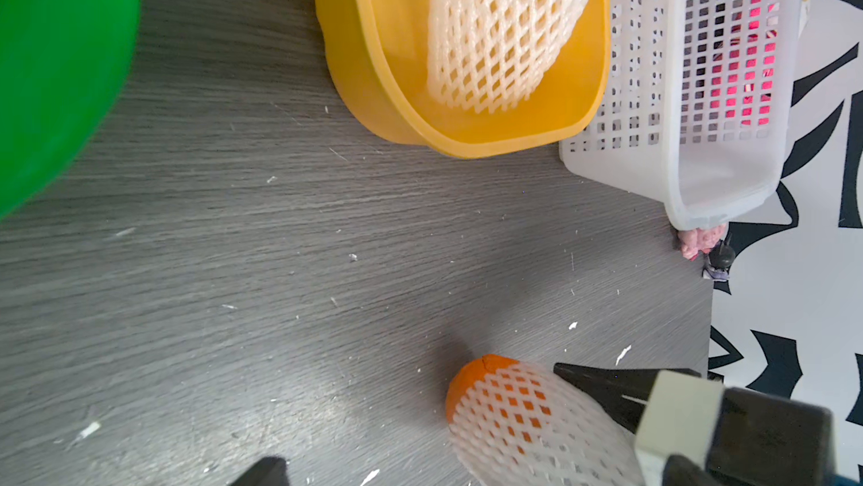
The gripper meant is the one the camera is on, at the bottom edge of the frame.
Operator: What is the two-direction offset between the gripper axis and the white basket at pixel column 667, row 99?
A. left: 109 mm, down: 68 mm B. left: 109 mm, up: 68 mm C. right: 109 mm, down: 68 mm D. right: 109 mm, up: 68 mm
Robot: D.
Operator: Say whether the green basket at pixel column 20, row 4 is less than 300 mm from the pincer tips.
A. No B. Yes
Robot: B.
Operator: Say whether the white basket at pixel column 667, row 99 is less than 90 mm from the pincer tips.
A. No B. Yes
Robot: A.
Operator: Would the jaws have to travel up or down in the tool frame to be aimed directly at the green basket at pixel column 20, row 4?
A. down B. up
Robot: B.
